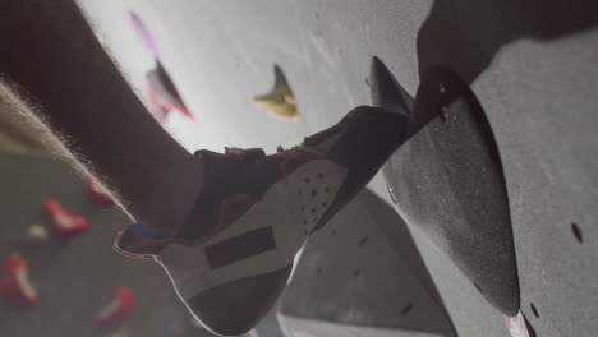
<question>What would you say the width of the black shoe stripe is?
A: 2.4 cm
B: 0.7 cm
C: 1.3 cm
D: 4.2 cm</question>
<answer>A</answer>
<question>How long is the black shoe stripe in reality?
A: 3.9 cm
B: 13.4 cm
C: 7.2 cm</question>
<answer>C</answer>
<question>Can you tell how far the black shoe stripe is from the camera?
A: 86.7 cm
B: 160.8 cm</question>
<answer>A</answer>
